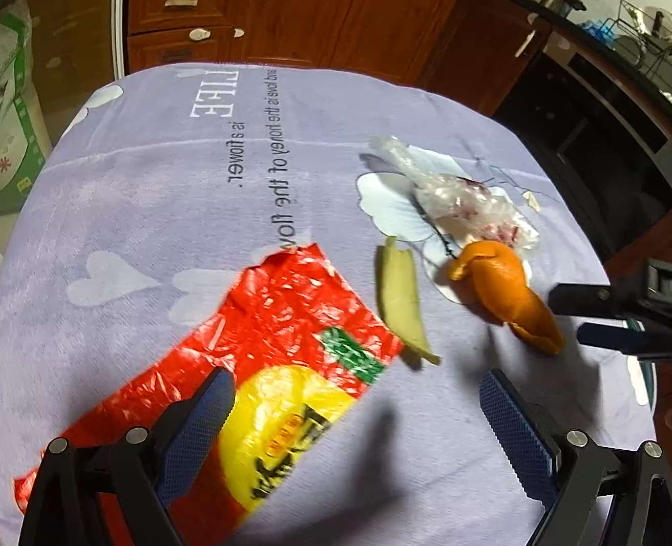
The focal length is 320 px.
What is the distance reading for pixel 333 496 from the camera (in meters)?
0.122

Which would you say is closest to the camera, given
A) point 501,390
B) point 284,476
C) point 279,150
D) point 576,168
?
point 501,390

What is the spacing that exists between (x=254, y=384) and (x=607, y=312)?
18.4 cm

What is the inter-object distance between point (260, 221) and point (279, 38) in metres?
1.174

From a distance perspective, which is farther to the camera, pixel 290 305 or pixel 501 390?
pixel 290 305

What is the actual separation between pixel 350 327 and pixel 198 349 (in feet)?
0.250

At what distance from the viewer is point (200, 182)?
7.71 inches

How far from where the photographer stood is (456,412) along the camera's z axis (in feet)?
0.522

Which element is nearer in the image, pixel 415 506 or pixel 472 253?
pixel 415 506

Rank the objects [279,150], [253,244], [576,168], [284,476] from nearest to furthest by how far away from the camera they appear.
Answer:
[284,476], [253,244], [279,150], [576,168]

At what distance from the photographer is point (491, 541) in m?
0.117

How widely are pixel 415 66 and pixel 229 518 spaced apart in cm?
155.0

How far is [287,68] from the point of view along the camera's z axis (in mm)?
321

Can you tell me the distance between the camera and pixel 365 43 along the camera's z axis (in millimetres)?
1043

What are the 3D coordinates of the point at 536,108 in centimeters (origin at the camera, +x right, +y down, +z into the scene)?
(58.1, -49.9, 70.0)

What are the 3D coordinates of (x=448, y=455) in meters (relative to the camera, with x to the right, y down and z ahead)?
(0.061, 0.100, 0.144)

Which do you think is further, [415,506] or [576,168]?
[576,168]

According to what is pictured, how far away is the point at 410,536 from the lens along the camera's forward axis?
115 millimetres

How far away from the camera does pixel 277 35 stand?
941 millimetres

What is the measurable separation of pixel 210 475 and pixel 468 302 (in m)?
0.187

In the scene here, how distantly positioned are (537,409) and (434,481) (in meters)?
0.093

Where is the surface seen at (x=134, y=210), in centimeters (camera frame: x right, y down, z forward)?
(-13.2, -4.2, 17.2)

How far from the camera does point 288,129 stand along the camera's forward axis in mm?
250
